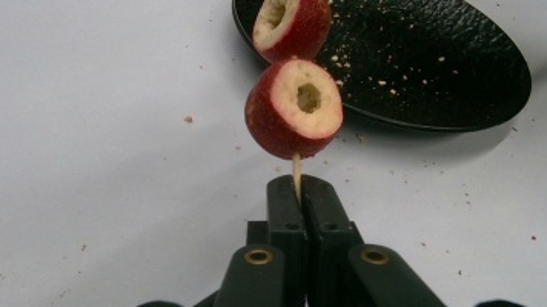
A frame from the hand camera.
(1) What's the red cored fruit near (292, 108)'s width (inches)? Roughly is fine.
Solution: Probably around 1 in.
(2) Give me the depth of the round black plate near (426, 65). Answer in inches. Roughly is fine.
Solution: About 9 in from the camera.
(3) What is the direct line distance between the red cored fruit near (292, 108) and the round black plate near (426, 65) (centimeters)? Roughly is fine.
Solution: 20 cm
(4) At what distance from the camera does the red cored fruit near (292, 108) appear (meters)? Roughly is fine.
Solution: I'd estimate 0.08 m.
